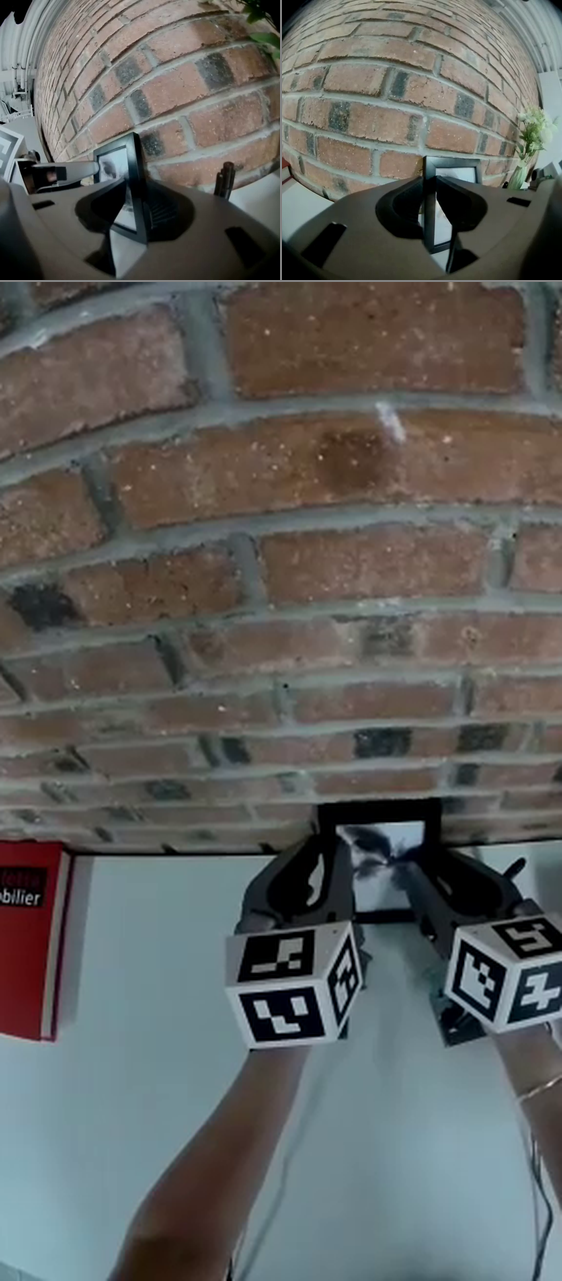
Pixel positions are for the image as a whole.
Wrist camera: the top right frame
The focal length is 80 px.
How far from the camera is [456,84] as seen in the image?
4.49 inches

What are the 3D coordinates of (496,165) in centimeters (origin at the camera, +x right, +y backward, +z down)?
(21.5, -18.1, 7.8)

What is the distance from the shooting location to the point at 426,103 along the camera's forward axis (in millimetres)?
111

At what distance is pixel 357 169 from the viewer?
0.106 metres

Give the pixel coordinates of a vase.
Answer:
[517, 178]

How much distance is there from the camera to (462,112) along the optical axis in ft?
0.413

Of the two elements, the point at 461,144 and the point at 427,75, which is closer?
the point at 427,75

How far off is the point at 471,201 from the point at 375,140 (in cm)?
12.3

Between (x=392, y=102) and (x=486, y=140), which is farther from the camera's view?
(x=486, y=140)

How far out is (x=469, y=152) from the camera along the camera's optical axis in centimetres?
14.4

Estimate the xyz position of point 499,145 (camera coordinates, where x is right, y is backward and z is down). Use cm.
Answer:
(21.0, -16.8, 1.7)

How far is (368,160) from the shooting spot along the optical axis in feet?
0.354

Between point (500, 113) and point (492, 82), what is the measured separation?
7.9 centimetres

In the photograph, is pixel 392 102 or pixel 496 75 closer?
pixel 392 102

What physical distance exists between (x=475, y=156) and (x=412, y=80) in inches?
7.05

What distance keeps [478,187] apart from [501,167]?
0.828ft

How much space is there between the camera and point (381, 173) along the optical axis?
0.379ft

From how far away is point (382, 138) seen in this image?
10.7 centimetres
